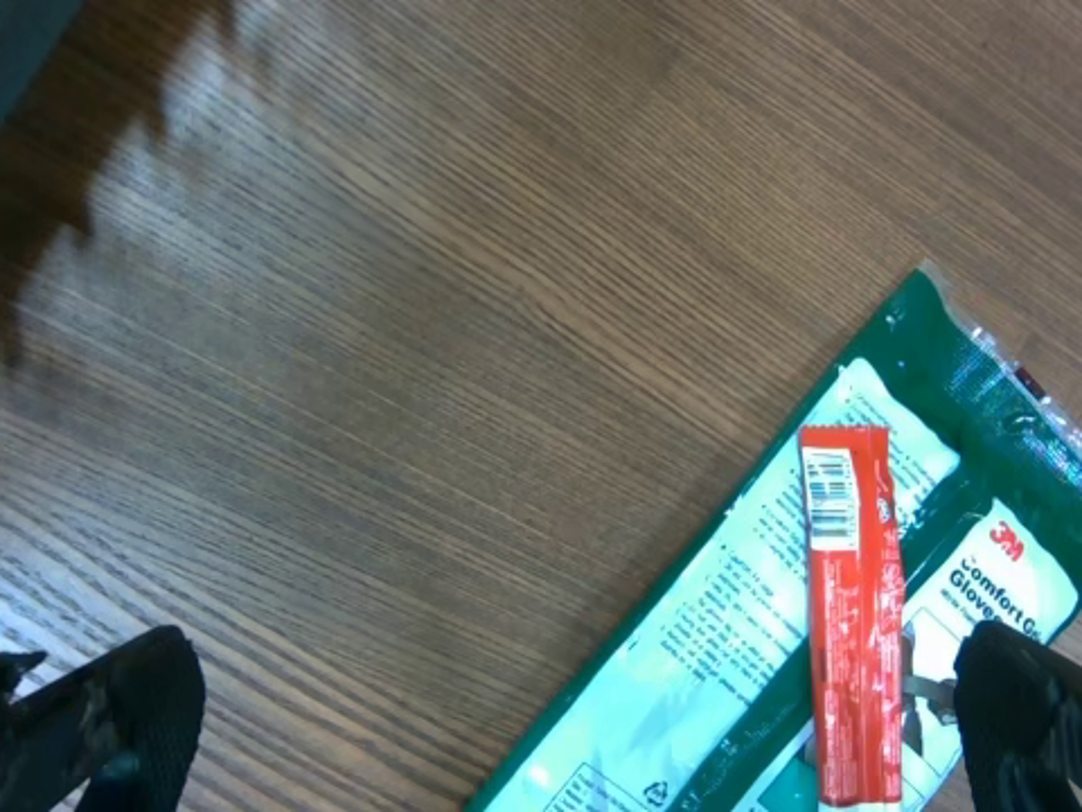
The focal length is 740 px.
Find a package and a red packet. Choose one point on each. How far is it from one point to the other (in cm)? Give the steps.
Package: at (675, 731), depth ≈ 23.2 cm
Red packet: at (855, 560), depth ≈ 22.8 cm
Difference in the image plane ≈ 7.9 cm
Depth difference = 23.2 − 22.8 = 0.4 cm
Total distance = √(difference in the image plane² + depth difference²) = √(7.9² + 0.4²) = 7.9 cm
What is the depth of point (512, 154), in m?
0.228
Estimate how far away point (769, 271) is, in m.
0.247
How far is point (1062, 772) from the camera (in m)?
0.072
